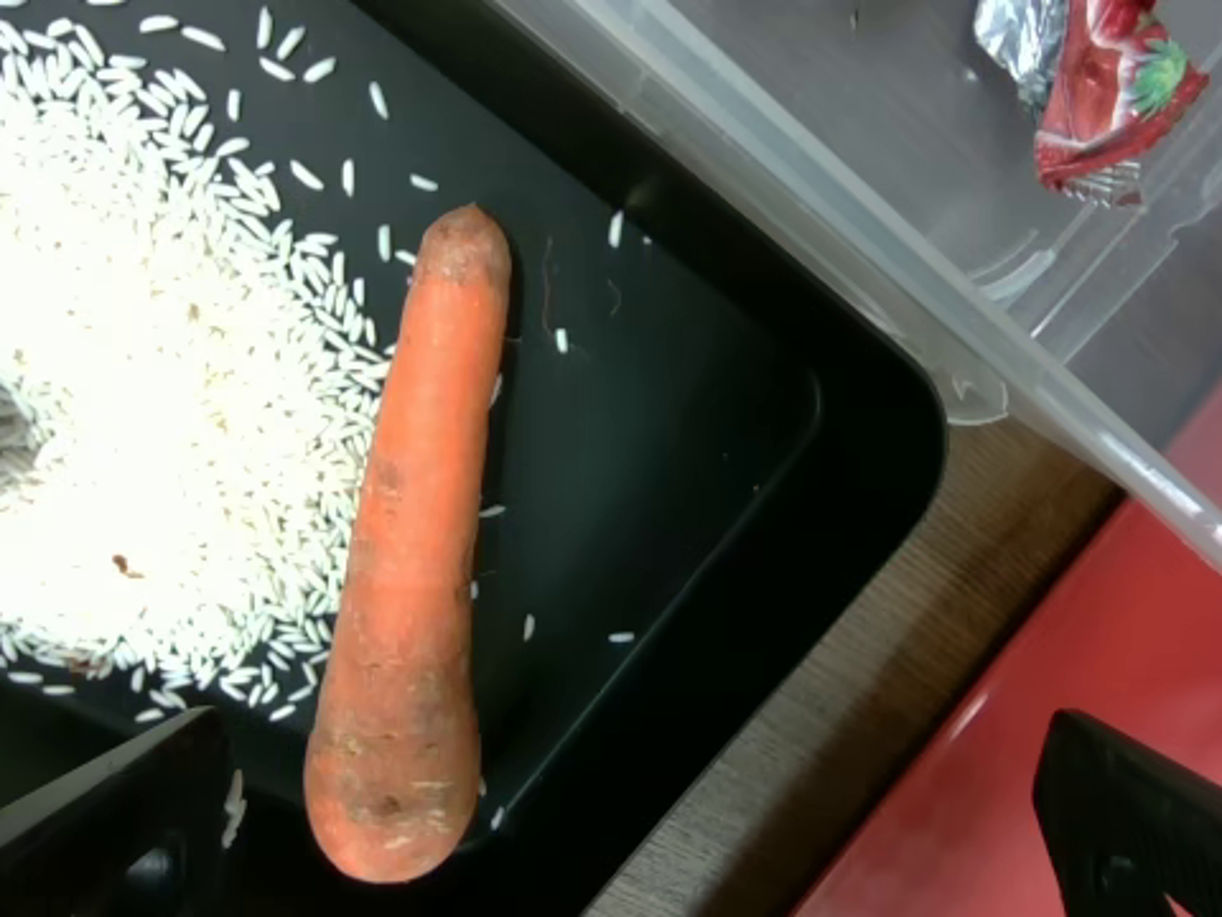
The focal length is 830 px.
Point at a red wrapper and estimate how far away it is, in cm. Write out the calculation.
Pixel: (1131, 80)
Opposite edges: (1055, 85), (1182, 112)
Size in pixels = √((1182 - 1055)² + (112 - 85)²) = 130 px
True size ≈ 2.3 cm
Distance from the camera = focal length · true size / size in pixels = 830 · 2.3 / 130 = 14.7 cm
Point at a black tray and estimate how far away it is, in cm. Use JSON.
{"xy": [719, 447], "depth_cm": 19.7}
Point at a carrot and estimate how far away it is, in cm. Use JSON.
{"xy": [390, 780], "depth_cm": 17.1}
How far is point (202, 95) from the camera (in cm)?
15.4
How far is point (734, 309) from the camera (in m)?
0.186
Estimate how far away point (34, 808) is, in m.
0.069
